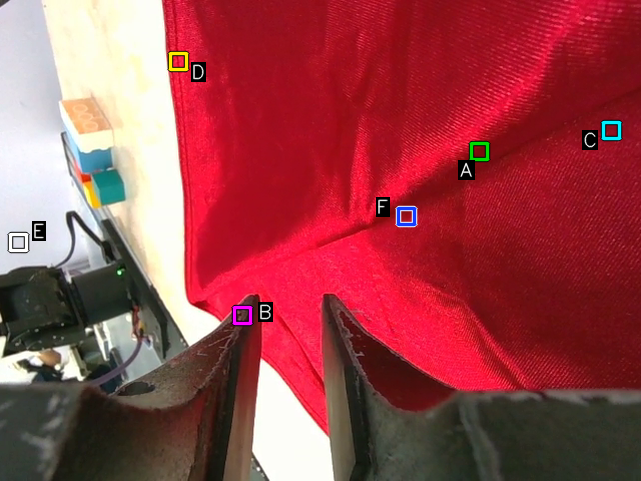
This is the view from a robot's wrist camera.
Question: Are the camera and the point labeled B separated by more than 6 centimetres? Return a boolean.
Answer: true

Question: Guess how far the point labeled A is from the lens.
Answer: 11 centimetres

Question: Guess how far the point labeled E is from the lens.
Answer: 72 centimetres

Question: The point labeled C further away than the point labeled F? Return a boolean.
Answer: false

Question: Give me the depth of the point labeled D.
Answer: 21 centimetres

